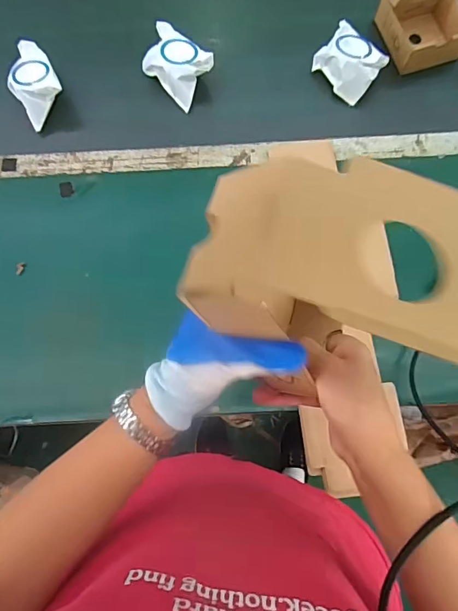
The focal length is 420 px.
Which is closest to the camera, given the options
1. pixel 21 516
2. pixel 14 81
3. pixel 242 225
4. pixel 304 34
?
pixel 242 225

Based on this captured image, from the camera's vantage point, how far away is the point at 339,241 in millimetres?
235

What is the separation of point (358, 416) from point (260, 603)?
130 millimetres

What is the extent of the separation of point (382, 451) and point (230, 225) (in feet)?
0.603

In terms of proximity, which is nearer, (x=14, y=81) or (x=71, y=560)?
(x=71, y=560)

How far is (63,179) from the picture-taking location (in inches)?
23.82

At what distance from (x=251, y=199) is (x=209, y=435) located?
1038mm

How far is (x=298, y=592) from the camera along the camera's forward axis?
23.7 centimetres

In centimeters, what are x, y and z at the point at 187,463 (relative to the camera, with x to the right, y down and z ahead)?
(-4.7, 18.0, 47.6)

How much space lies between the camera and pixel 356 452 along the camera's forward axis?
29.6 centimetres

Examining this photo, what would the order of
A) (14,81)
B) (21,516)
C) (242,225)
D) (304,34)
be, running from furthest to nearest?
(304,34) → (14,81) → (21,516) → (242,225)

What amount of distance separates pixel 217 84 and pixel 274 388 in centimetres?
50.4

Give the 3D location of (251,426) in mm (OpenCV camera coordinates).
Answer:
(68, 362, 1254)

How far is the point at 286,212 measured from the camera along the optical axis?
235mm

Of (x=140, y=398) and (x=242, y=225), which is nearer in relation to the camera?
(x=242, y=225)

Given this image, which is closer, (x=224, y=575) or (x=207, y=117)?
(x=224, y=575)

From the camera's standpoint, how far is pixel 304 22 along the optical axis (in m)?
0.674

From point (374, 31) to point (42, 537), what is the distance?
2.670 ft

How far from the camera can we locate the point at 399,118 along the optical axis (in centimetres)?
65.2

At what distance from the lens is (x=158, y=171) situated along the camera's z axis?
61.5 cm

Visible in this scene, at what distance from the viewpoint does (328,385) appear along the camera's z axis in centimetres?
30.7

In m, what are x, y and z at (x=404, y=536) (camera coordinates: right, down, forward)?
(0.115, 0.152, 0.276)

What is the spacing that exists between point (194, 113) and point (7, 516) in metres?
0.571
